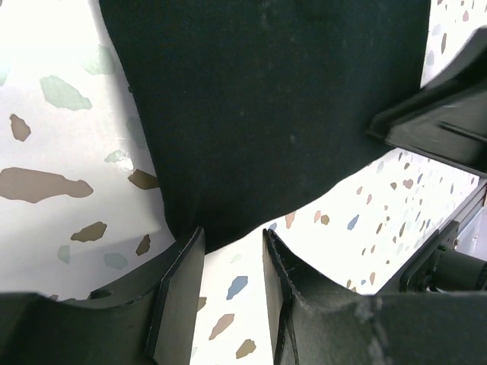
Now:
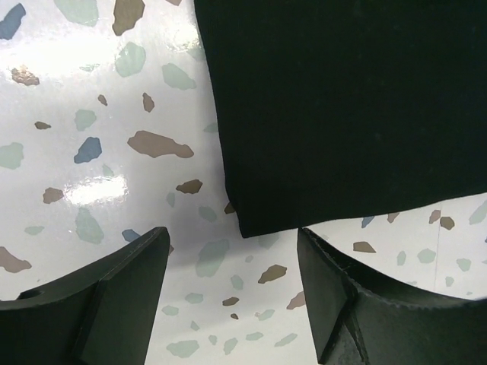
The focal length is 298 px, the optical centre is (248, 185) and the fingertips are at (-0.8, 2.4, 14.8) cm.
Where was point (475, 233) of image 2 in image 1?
[342, 223]
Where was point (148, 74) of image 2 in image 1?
[16, 89]
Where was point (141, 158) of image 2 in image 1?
[13, 206]
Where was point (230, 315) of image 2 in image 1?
out of view
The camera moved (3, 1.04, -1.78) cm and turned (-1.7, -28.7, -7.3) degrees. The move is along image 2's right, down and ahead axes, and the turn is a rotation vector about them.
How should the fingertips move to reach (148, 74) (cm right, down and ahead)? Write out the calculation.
Match in image 1: (16, 89)
Lens distortion: small
With the camera's turn undone = (16, 89) rotated by (1.7, 28.7, 7.3) degrees = (209, 84)
Disparity in x = 209 - 148 = 61 px
Pixels from centre = 209 - 248 = -39 px
Depth = (focal length · move right - pixels from centre · move ahead) / disparity = (298 · 3 - (-39) · (-1.78)) / 61 = (894 - 69.42) / 61 = 824.58 / 61 = 13.5 cm
Right of the camera = (x - centre x) · depth / focal length = (148 - 248) · 13.5 / 298 = -4.5 cm
Down from the camera = (y - centre y) · depth / focal length = (74 - 185) · 13.5 / 298 = -5.0 cm
From the fingertips = (right, down, depth) - fingertips = (-4.5, -5.0, 13.5) - (-0.8, 2.4, 14.8) = (-3.7, -7.4, -1.3) cm
Between the fingers? no
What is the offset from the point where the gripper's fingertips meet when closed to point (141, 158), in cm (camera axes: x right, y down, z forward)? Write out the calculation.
Match in image 1: (13, 206)
Lens distortion: small
With the camera's turn undone = (13, 206) rotated by (1.7, 28.7, 7.3) degrees = (198, 178)
Disparity in x = 198 - 141 = 57 px
Pixels from centre = 198 - 248 = -50 px
Depth = (focal length · move right - pixels from centre · move ahead) / disparity = (298 · 3 - (-50) · (-1.78)) / 57 = (894 - 89) / 57 = 805 / 57 = 14.1 cm
Right of the camera = (x - centre x) · depth / focal length = (141 - 248) · 14.1 / 298 = -5.1 cm
Down from the camera = (y - centre y) · depth / focal length = (158 - 185) · 14.1 / 298 = -1.3 cm
From the fingertips = (right, down, depth) - fingertips = (-5.1, -1.3, 14.1) - (-0.8, 2.4, 14.8) = (-4.3, -3.7, -0.7) cm
Between the fingers? no
